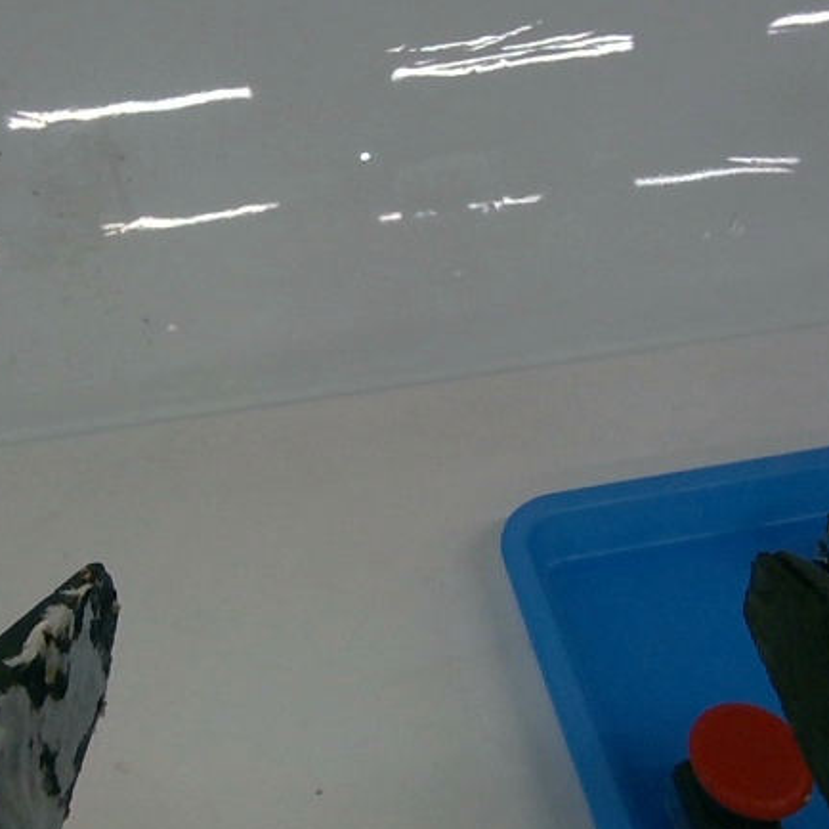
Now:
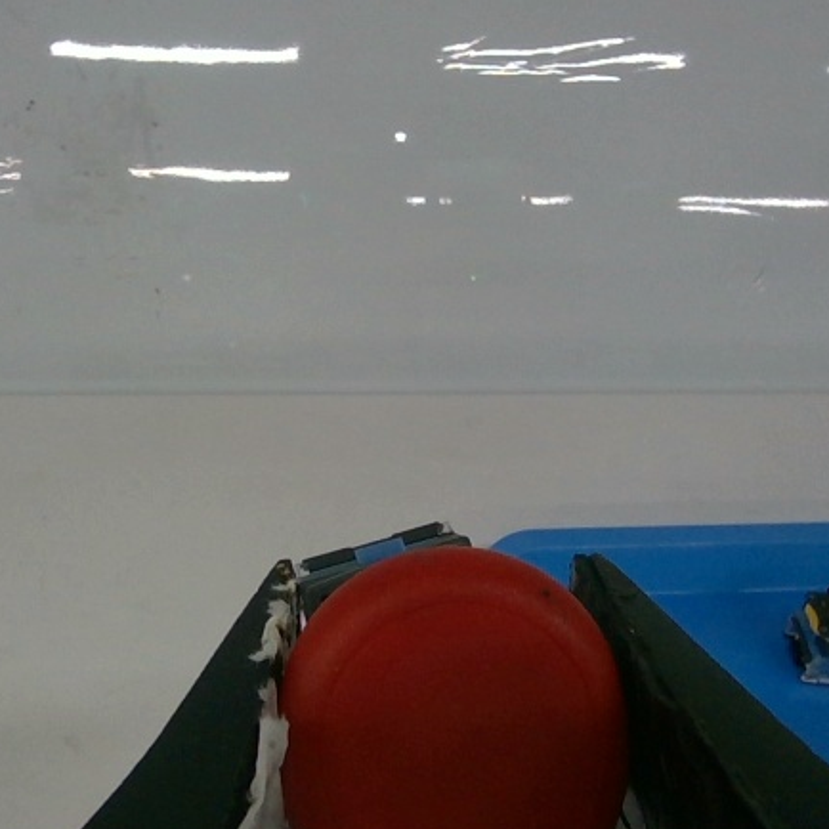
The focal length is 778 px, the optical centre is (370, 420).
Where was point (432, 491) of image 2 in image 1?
[444, 476]
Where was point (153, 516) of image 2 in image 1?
[172, 539]
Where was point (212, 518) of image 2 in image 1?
[230, 533]
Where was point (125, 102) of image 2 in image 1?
[89, 141]
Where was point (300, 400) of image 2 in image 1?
[301, 409]
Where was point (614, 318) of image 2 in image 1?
[596, 285]
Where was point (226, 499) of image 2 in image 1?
[241, 513]
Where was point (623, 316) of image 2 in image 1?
[605, 281]
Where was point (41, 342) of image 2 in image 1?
[38, 389]
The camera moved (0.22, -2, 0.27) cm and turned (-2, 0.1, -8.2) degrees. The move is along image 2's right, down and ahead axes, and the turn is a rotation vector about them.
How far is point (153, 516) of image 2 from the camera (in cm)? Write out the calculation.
Same point in image 1: (172, 539)
Lens distortion: small
Without the rotation = (172, 539) rotated by (2, -0.1, 8.2) degrees = (158, 482)
Parallax in y = 482 - 516 = -34 px
Pixels from centre = 482 - 420 = 62 px
Depth = (focal length × move down - pixels from centre × move ahead) / parallax = (778 × (-2) - 62 × 0.27) / (-34) = (-1556 - 16.74) / (-34) = -1572.74 / (-34) = 46.3 cm
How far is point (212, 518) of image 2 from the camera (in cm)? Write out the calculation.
Same point in image 1: (230, 533)
Lens distortion: small
Without the rotation = (230, 533) rotated by (2, -0.1, 8.2) degrees = (216, 484)
Parallax in y = 484 - 518 = -34 px
Pixels from centre = 484 - 420 = 64 px
Depth = (focal length × move down - pixels from centre × move ahead) / parallax = (778 × (-2) - 64 × 0.27) / (-34) = (-1556 - 17.28) / (-34) = -1573.28 / (-34) = 46.3 cm
